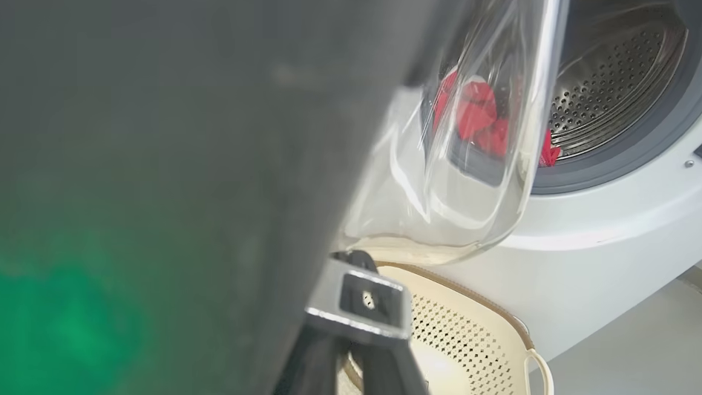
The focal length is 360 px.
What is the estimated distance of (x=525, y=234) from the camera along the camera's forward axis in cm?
51.5

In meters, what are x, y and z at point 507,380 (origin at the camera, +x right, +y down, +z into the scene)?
(0.240, 0.281, 0.531)

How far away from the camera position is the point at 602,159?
1.467 ft

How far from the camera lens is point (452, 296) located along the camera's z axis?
0.580 metres

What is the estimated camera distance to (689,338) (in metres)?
0.974

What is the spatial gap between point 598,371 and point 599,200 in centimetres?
51.5

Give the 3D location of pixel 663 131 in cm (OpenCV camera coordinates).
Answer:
(34.9, -7.3, 40.4)

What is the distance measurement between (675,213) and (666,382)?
2.155 ft

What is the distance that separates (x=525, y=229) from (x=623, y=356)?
0.591m

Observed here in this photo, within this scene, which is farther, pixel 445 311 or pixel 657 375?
pixel 657 375

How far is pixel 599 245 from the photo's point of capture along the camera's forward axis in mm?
472

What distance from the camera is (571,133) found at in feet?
1.636

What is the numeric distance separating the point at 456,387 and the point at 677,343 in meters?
0.793

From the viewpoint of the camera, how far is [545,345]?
585 millimetres

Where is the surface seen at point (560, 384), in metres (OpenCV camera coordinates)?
(0.412, 0.368, 0.676)

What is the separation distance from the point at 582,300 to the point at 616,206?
15.3 centimetres

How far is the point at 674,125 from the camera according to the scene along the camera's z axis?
398 mm

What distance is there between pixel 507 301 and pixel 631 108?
1.031 ft

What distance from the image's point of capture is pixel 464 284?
579mm
